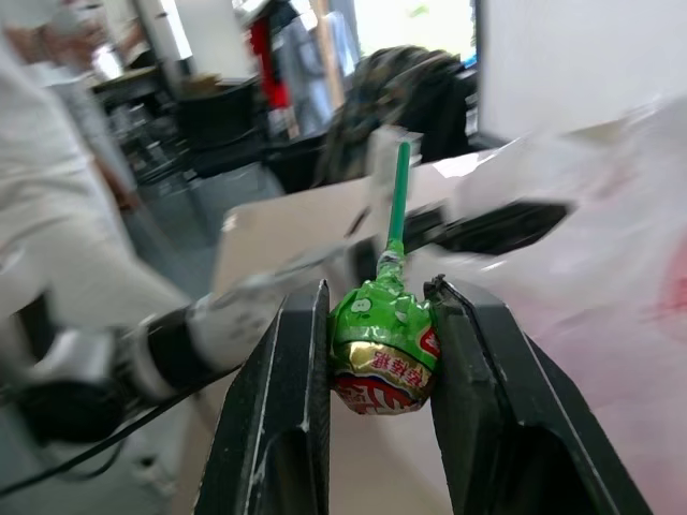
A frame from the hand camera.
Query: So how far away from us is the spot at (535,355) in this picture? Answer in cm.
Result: ~6.5 cm
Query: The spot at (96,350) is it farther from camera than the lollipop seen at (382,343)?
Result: Yes
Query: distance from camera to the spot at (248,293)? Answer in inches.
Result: ~11.1 in
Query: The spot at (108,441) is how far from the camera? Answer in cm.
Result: ~28.1 cm
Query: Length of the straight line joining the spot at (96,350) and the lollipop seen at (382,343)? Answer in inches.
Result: ~10.8 in
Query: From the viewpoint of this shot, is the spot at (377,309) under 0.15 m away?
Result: Yes
